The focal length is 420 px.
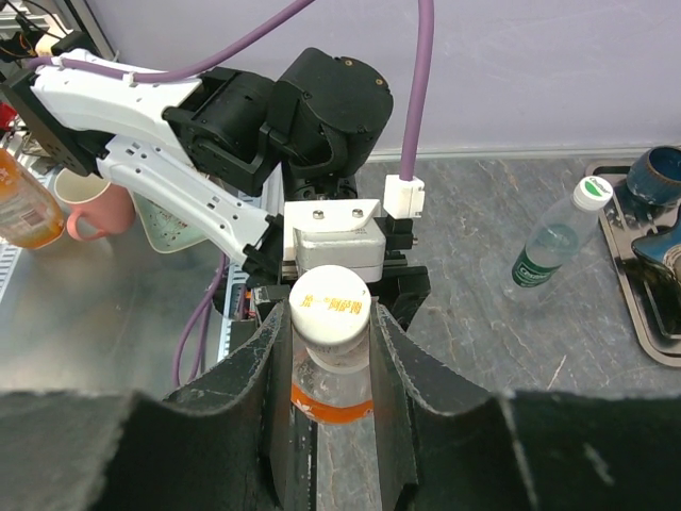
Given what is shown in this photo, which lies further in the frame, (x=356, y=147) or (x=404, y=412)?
(x=356, y=147)

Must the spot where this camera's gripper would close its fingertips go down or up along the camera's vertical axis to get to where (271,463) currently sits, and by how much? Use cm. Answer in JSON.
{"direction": "down", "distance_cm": 1.8}

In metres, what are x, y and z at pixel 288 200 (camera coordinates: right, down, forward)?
(-0.036, -0.041, 0.305)

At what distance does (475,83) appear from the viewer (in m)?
0.68

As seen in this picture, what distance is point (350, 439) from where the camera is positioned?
0.51m

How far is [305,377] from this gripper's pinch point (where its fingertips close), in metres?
0.04

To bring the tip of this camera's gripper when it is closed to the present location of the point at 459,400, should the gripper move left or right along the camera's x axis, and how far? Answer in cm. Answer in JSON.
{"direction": "right", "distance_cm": 2.2}

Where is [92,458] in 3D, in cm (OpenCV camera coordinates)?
(-1.8, 1.5, 3.1)

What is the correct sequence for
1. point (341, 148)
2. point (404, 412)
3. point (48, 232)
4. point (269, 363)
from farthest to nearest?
point (48, 232) > point (341, 148) > point (269, 363) > point (404, 412)

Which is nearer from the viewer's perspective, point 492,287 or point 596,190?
point 596,190

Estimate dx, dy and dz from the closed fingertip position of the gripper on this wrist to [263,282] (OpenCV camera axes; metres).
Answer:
(-0.086, 0.010, 0.337)

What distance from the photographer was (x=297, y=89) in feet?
0.79

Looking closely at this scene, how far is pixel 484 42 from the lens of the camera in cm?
61.1

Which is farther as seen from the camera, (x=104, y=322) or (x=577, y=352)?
(x=104, y=322)

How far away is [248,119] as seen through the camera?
0.30 metres

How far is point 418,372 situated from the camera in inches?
3.42

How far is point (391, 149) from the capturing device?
763mm

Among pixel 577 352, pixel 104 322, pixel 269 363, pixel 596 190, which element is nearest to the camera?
pixel 269 363

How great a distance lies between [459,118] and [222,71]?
52.3cm

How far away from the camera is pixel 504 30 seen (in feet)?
1.96

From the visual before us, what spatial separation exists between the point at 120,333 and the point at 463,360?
0.48m

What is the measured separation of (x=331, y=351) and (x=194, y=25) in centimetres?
60.2

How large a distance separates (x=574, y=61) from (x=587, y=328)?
16.14 inches

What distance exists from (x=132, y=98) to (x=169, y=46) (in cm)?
34.5

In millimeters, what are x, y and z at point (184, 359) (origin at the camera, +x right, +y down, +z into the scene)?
(-211, 141, 567)

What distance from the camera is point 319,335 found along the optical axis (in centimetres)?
14.0

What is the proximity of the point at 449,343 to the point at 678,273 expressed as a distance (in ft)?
1.11
